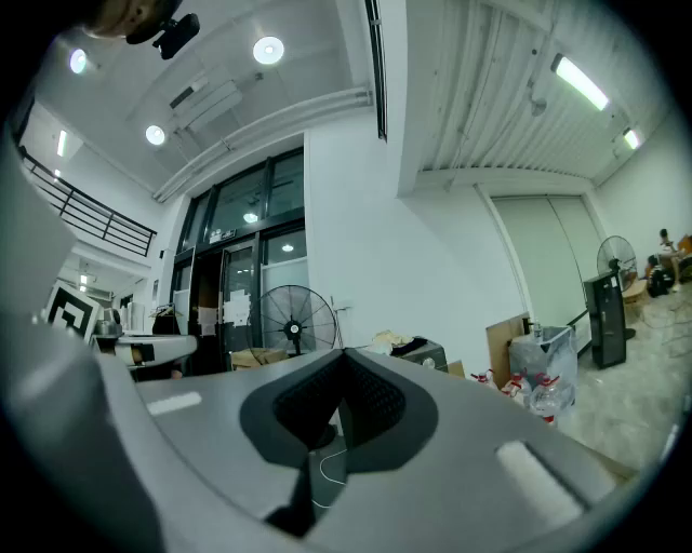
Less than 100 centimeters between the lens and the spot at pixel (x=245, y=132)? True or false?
False.
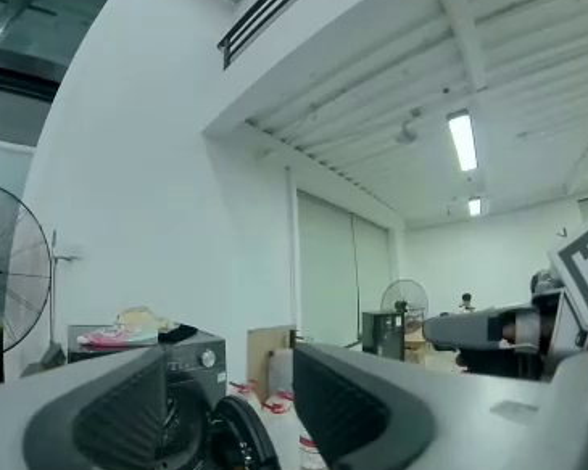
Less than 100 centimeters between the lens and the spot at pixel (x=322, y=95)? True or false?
False.
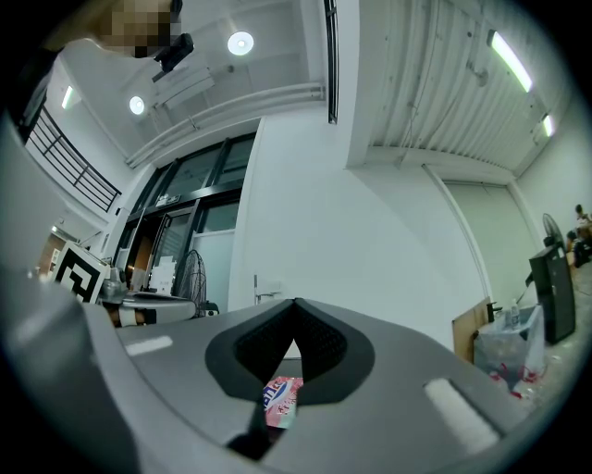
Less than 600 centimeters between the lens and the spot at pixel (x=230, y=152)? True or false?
True.
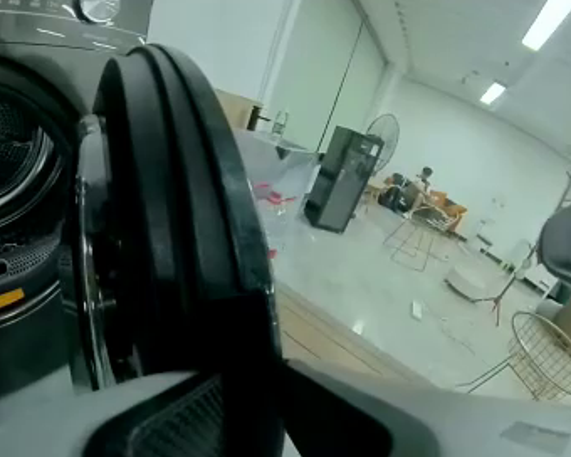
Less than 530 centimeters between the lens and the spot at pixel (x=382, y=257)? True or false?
True.
